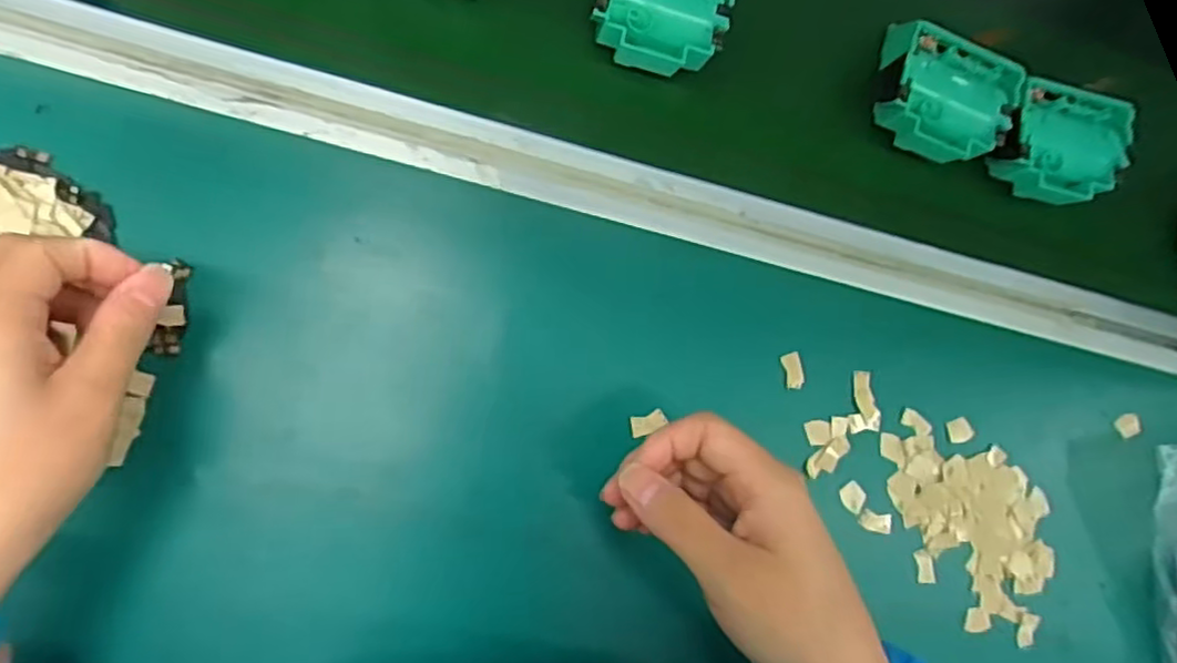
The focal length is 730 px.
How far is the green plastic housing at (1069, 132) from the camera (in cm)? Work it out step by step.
Endpoints: (987, 158), (1110, 190)
Real size ≈ 7.3 cm
Size in the image = √((1110 - 987)² + (190 - 158)²) = 127 px
Depth = focal length · real size / size in the image = 730 · 7.3 / 127 = 42.0 cm
